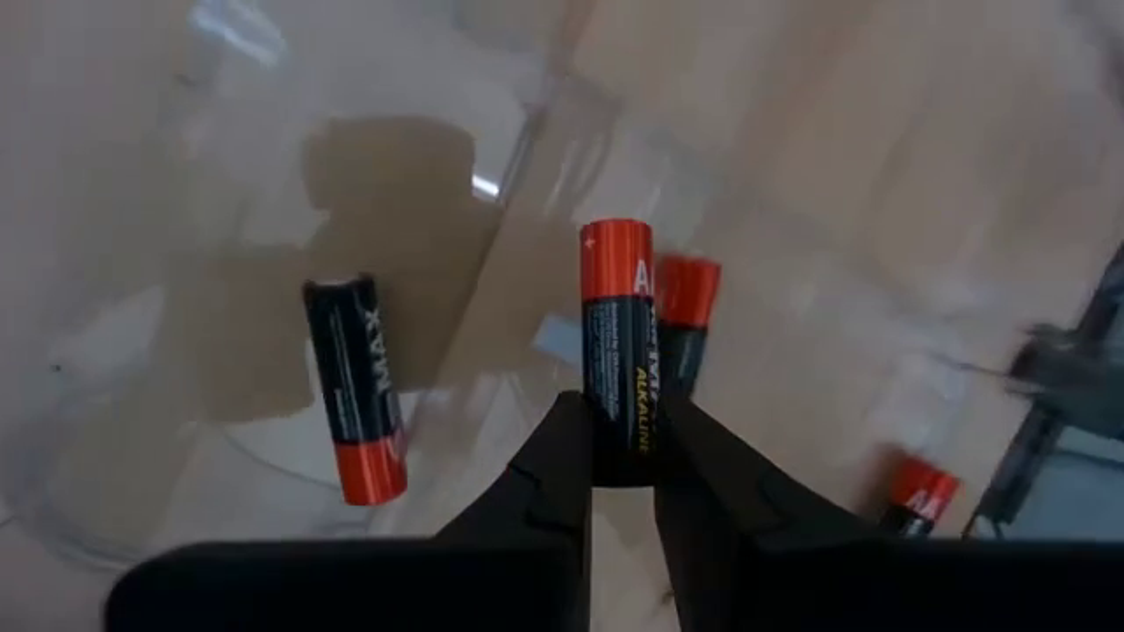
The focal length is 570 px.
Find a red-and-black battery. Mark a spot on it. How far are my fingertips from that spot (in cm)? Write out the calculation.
Where the fingertips would meet: pixel (618, 420), depth ≈ 11.0 cm
Red-and-black battery: pixel (619, 313), depth ≈ 9.6 cm
Ahead = object depth - fingertip depth = 9.6 - 11.0 = -1.4 cm
Right of the fingertips ≈ -0.1 cm
Down from the fingertips ≈ -2.0 cm
Total distance = √(ahead² + right² + down²) = √((-1.4)² + (-0.1)² + (-2.0)²) = 2.4 cm
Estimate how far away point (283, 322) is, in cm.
12.2
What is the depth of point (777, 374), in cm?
16.4
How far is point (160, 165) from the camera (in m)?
0.110
